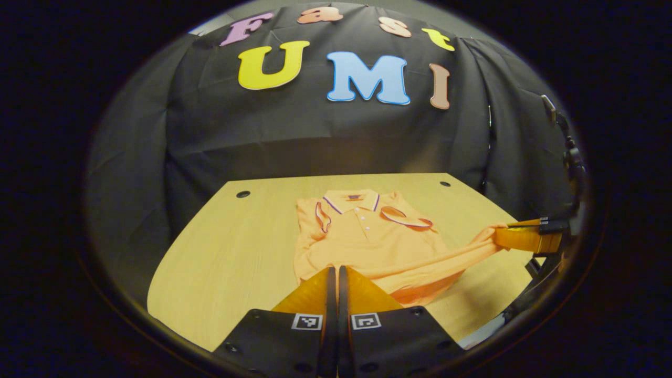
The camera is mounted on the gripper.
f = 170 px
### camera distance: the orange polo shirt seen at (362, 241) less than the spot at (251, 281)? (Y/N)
N

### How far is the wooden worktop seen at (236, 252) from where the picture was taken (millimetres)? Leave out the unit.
334

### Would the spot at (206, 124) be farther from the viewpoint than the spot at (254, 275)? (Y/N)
Y

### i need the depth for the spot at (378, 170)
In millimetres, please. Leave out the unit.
805

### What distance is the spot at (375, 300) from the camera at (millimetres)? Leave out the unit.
88

